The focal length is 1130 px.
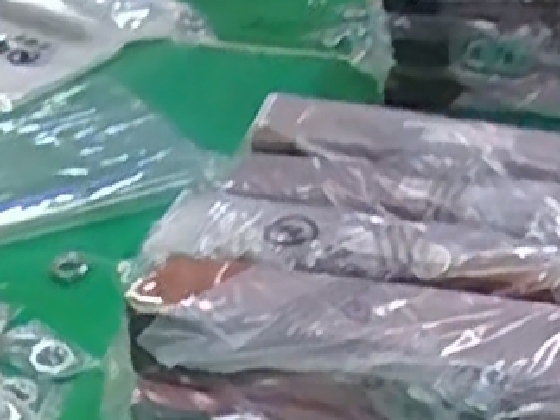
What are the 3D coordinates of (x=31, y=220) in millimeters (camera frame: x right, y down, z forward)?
(-190, 8, 859)

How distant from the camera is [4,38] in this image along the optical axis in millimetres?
1133

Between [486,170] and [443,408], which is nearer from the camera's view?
[443,408]

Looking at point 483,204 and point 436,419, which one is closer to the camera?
point 436,419

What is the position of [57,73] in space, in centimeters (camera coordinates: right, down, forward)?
(-21.3, -13.1, 108.2)

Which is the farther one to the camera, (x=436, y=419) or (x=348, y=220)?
(x=348, y=220)

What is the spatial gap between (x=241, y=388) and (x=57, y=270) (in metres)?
0.240

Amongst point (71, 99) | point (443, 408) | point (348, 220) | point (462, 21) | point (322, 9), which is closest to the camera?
point (443, 408)

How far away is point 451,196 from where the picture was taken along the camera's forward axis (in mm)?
713

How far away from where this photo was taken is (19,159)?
0.948 metres

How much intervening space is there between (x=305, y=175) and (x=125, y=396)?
19.4 cm

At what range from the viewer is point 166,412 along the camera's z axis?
24.20 inches

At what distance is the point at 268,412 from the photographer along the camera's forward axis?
2.032 ft

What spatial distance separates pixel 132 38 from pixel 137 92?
0.074 metres

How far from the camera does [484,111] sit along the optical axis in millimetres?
1024

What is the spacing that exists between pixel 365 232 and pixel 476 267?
74 millimetres

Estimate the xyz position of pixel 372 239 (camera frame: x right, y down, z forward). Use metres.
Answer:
(0.055, 0.018, 0.676)

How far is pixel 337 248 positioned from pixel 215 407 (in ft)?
0.396

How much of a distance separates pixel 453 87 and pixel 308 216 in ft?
1.228

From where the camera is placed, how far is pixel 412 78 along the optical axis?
100.7 cm

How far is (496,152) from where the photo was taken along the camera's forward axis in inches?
29.58

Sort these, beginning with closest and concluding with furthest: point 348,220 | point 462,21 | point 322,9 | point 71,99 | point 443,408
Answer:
1. point 443,408
2. point 348,220
3. point 462,21
4. point 71,99
5. point 322,9

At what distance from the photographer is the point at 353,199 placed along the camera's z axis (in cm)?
71.7
